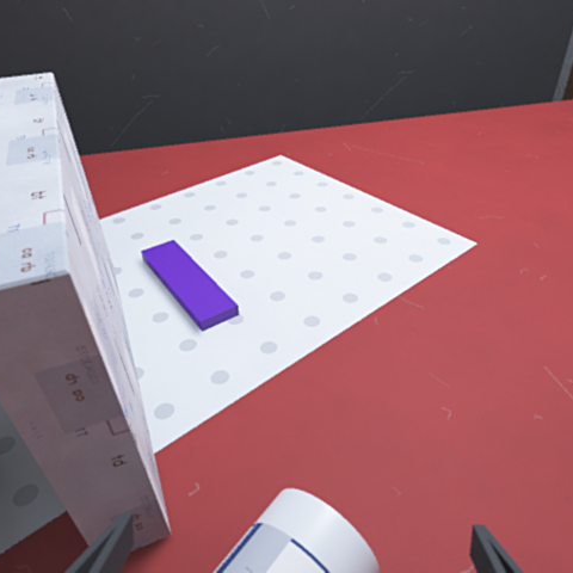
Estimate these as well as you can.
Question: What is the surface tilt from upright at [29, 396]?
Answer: 0°.

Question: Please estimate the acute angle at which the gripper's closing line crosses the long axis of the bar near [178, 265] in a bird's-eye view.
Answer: 53°.

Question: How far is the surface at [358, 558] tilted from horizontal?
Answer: 48°.

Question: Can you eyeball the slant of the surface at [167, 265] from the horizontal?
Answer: 0°.

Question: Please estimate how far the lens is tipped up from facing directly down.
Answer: 53°.

